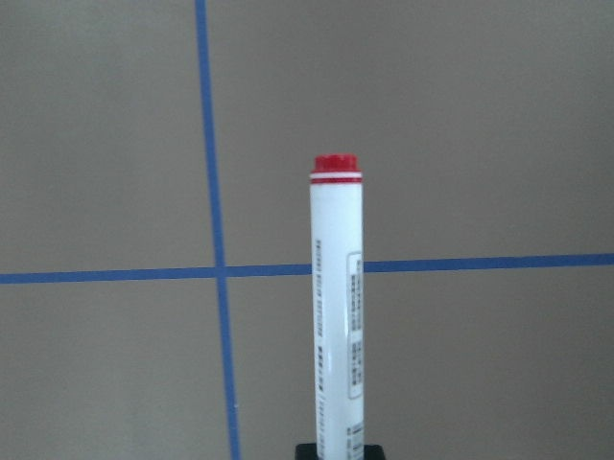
Report the point-to-point distance between pixel column 145, row 193 and pixel column 72, row 153. Use centimeters. Round it. Number only.
8
Can you estimate how far pixel column 559, row 126 is from pixel column 32, row 338? Use centimeters. Round it. Number only.
54
Estimate the camera's range to pixel column 145, row 193. Use centimeters. Round it. Number only.
43
